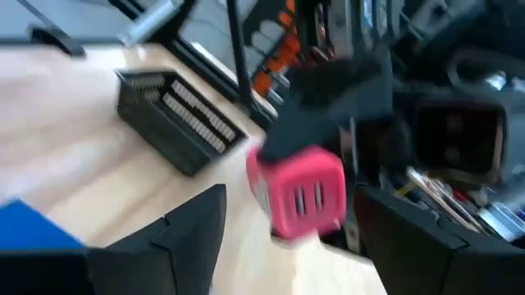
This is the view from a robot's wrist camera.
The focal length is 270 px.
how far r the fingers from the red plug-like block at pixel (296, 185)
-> 1.1 cm
